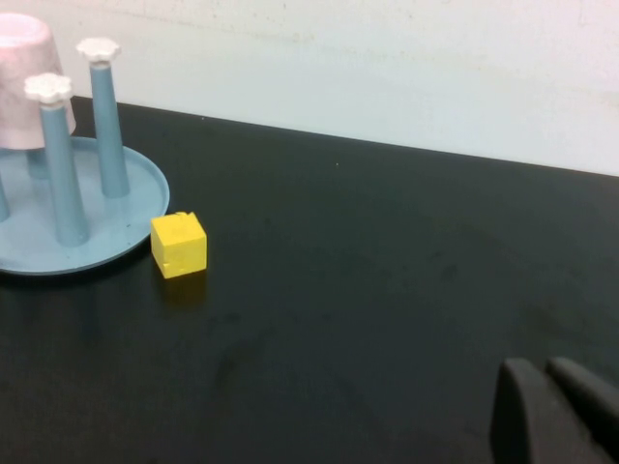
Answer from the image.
Prompt: How far off is the point @ (40,254) from point (216,157)? Answer in inches. Reply in plain English.
Response: I get 6.5 inches.

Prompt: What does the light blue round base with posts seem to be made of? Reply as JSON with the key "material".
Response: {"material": "plastic"}

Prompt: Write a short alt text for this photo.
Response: A yellow block sits on a dark table beside a round light blue base with upright posts and a pale pink cup.

Prompt: Can you tell how much farther the camera is from point (251,77) than from point (102,336)? Answer in inches. Reply in plain English.
Response: Depth difference is 7.0 inches.

Prompt: In this photo, does the point @ (40,254) lie less than 7 inches from the point the shot was taken from? True or false?
Response: false

Prompt: Which is nearest the camera out of point (216,157) and point (187,415)? Reply in plain English.
Response: Point (187,415).

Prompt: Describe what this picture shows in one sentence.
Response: A mostly empty black tabletop against a white wall holds a small yellow block and, at the left, a light blue round base with white-topped posts and a pale pink cup upside down on it, while dark gripper fingers show at the lower right.

